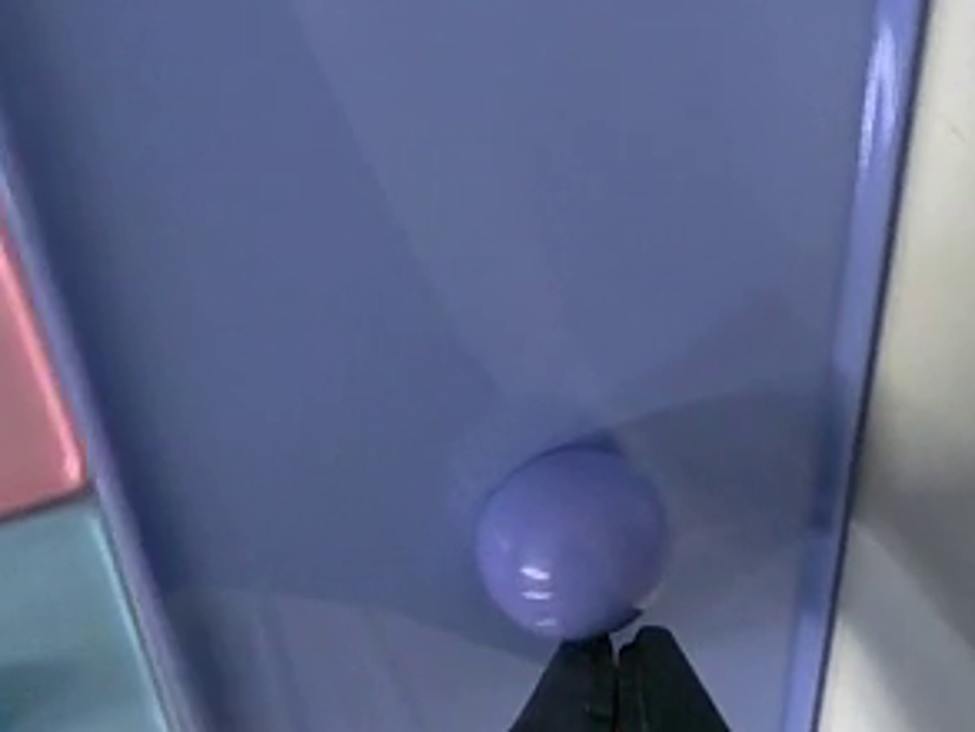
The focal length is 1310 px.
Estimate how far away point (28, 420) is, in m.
0.177
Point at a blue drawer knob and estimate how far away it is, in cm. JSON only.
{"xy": [567, 540], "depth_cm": 13.0}
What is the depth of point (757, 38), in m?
0.116
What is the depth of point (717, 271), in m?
0.129
